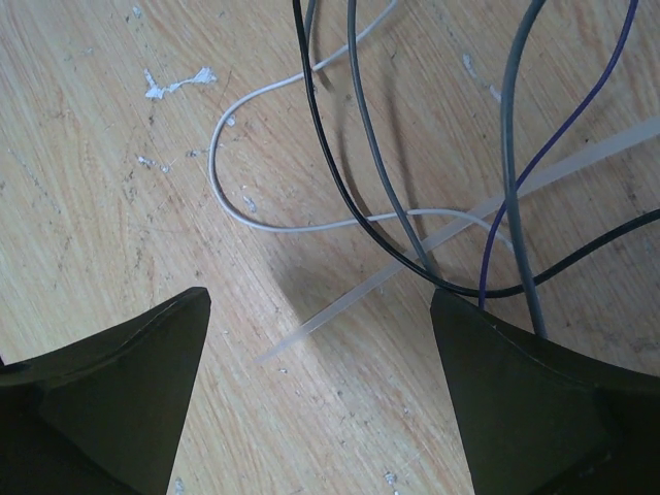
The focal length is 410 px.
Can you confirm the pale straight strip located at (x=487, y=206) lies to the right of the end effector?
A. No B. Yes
B
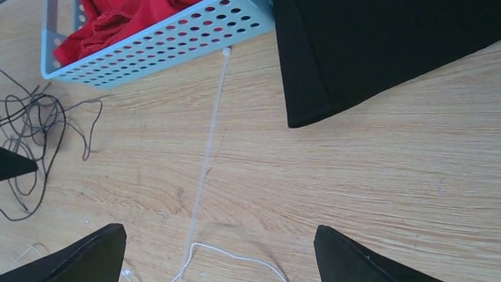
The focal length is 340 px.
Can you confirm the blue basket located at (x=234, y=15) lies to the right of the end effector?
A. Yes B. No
A
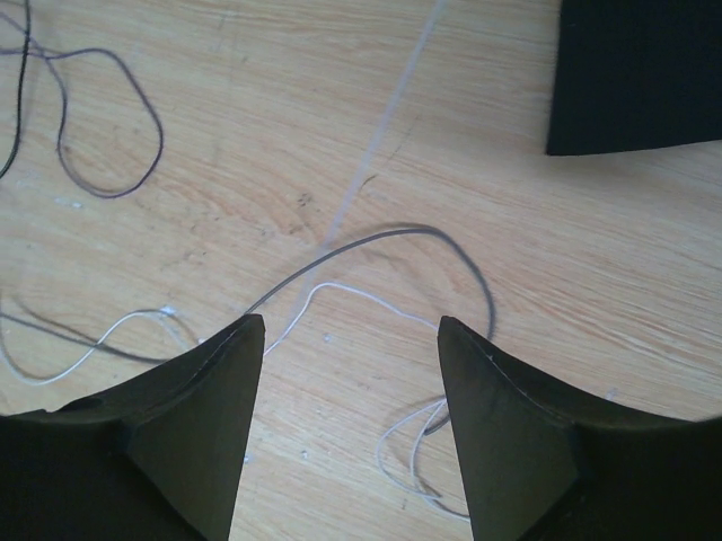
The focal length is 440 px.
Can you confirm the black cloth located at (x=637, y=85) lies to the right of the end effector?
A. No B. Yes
B
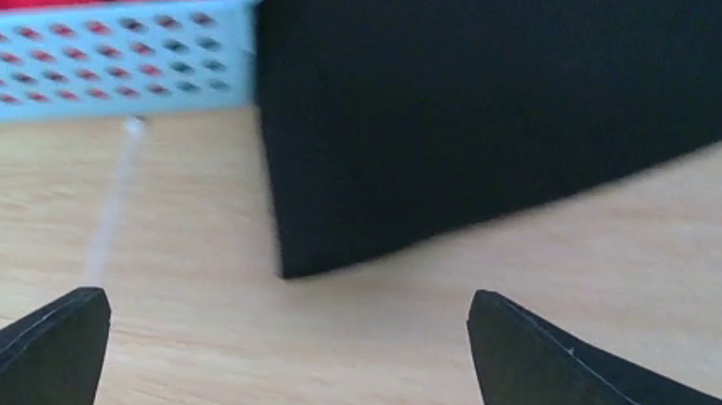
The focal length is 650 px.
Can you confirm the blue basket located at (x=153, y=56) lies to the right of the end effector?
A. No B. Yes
A
